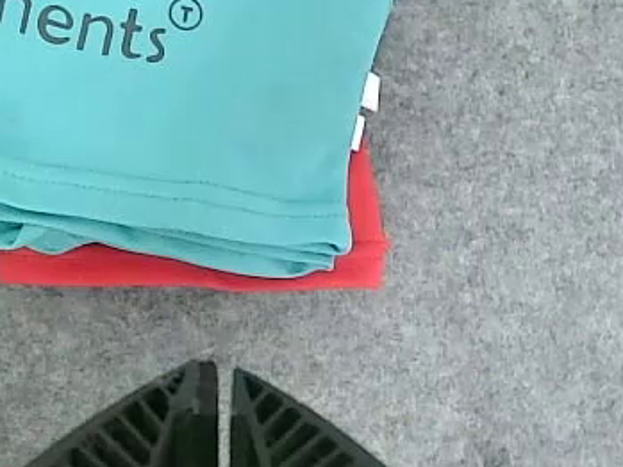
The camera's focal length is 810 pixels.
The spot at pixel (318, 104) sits 11.2 inches from the camera.
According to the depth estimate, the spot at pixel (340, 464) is 4.3 inches from the camera.
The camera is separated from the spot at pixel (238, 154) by 10.7 inches.
